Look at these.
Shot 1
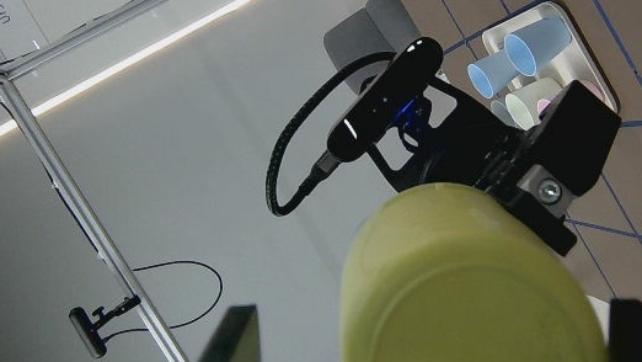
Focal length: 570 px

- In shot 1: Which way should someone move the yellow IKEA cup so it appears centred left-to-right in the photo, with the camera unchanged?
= left
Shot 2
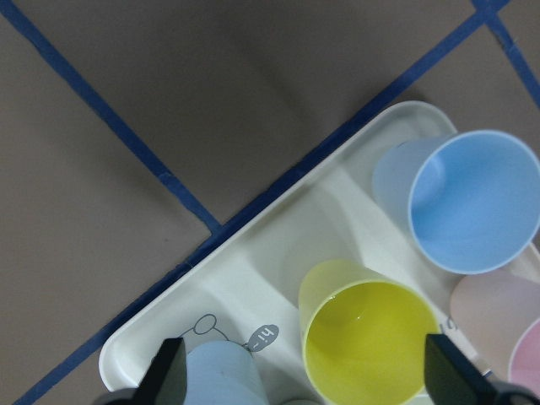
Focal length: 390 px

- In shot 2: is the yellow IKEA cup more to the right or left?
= right
